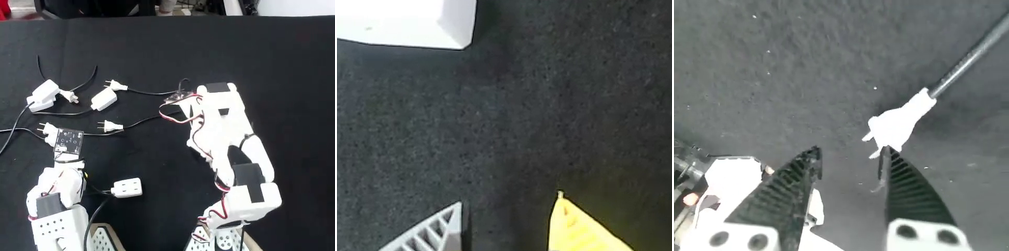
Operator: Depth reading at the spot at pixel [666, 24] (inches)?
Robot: It's roughly 6.7 inches from the lens.
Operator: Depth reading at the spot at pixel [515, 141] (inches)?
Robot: It's roughly 7.0 inches from the lens.
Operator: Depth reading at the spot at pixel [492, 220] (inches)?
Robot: It's roughly 7.0 inches from the lens.
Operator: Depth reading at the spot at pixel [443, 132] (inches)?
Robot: It's roughly 7.4 inches from the lens.
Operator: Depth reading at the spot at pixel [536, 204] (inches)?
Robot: It's roughly 6.8 inches from the lens.
